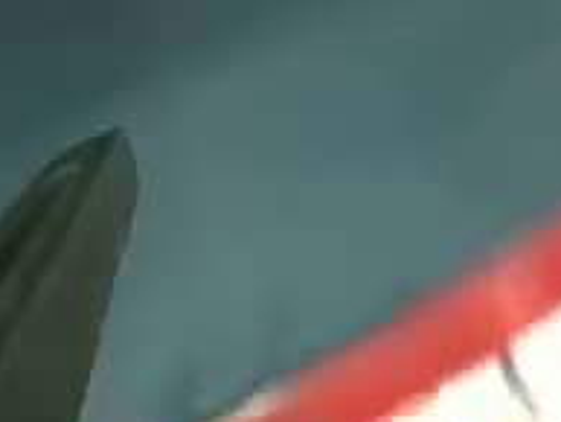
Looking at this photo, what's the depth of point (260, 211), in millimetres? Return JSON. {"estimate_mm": 360}
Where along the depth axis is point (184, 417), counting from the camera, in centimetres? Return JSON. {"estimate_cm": 32.1}
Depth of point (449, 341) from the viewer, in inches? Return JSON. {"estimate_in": 13.0}
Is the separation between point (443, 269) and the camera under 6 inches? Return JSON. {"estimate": false}
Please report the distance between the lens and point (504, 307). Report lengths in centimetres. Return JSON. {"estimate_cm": 33.6}
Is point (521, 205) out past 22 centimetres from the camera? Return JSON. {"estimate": true}
